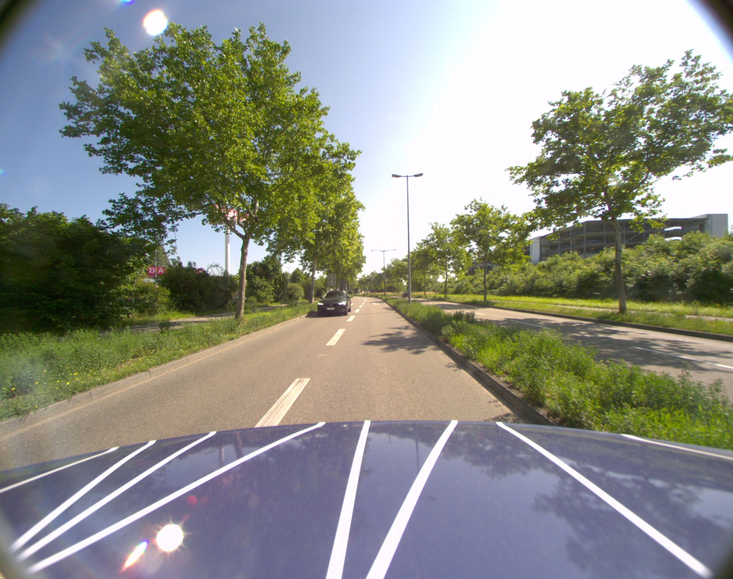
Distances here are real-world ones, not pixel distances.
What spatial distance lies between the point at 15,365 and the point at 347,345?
21.9 ft

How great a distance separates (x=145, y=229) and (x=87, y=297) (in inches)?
143

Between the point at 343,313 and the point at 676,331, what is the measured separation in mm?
14024

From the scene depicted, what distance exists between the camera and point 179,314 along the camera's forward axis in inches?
727

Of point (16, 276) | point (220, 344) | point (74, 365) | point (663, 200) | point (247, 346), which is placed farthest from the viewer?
point (663, 200)

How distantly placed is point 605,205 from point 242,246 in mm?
17309

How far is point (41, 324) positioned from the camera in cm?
1066

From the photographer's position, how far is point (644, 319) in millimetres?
10017

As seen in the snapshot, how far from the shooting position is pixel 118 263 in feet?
42.2

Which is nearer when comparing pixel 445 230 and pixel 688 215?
pixel 445 230

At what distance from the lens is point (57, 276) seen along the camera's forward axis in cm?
1056

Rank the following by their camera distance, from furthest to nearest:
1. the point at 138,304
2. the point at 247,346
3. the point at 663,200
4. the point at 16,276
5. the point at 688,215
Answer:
the point at 688,215 > the point at 138,304 > the point at 663,200 > the point at 16,276 > the point at 247,346

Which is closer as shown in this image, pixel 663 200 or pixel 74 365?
pixel 74 365

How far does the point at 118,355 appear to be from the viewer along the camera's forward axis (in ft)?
18.1

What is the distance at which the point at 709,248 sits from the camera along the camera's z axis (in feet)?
61.9

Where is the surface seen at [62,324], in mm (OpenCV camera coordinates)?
(-12349, 1296, 10402)

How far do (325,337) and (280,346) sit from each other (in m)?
1.84

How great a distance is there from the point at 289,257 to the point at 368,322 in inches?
754

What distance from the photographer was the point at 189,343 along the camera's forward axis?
7.03 m

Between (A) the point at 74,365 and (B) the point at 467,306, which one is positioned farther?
(B) the point at 467,306

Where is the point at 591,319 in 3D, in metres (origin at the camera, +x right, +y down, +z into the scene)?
(10.04, 1.21, 11.55)

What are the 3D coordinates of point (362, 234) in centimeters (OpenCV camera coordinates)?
(-64, -666, 2980)

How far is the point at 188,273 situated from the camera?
18970mm
